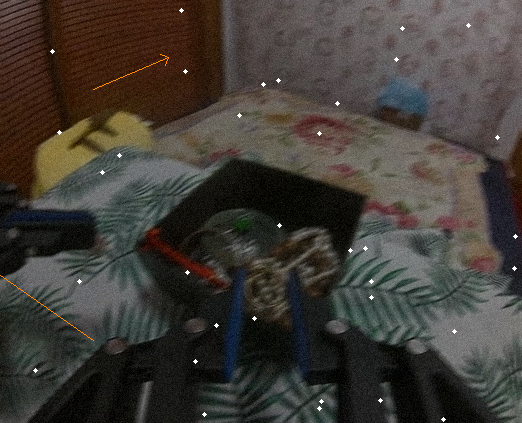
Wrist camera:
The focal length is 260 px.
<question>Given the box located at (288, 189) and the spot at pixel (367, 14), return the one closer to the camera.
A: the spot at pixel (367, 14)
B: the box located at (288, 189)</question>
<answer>B</answer>
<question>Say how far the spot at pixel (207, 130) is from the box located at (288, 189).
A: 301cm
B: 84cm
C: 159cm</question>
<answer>B</answer>
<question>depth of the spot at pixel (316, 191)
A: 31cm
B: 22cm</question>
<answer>B</answer>
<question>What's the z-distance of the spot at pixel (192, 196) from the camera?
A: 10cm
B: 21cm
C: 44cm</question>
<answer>B</answer>
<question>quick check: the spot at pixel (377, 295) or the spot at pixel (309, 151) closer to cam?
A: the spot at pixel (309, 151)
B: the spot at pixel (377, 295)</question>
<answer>B</answer>
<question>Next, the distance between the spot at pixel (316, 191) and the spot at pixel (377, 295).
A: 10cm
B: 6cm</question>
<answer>A</answer>
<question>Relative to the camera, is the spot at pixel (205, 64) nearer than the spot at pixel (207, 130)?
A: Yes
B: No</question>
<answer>B</answer>
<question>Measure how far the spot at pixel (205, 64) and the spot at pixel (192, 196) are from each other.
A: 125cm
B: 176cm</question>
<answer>A</answer>
